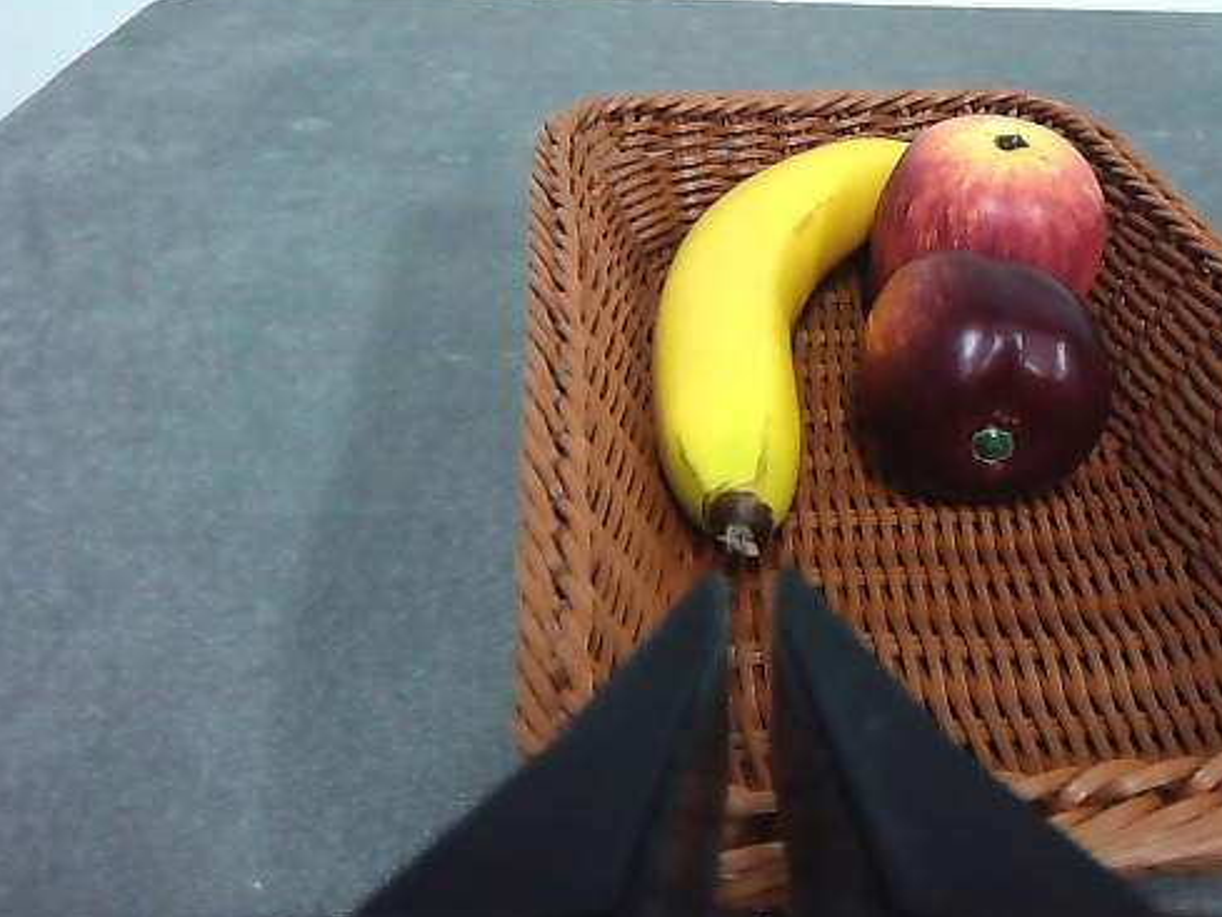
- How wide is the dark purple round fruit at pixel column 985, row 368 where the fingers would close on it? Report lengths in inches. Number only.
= 2.4
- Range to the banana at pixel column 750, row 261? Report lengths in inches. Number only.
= 12.6
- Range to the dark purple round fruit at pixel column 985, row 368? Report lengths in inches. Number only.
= 10.8
